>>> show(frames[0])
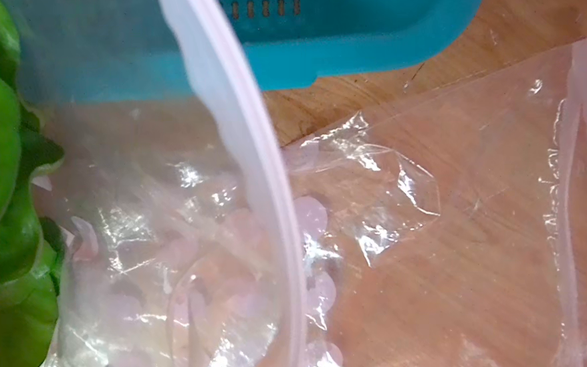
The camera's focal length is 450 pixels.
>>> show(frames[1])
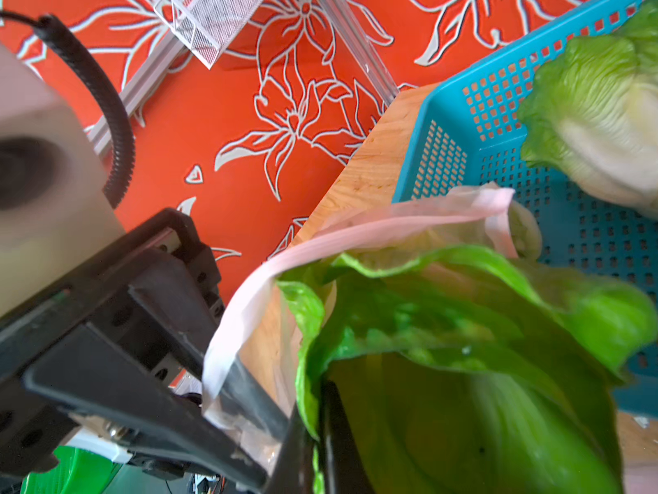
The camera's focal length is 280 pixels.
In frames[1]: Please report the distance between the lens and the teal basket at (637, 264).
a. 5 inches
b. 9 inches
b
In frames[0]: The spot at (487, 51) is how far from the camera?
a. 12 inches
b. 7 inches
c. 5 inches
a
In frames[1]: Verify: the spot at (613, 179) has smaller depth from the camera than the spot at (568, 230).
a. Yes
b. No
a
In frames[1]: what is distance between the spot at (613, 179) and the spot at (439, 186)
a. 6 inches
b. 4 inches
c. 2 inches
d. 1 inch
a
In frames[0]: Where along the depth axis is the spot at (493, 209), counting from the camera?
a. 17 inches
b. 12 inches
b
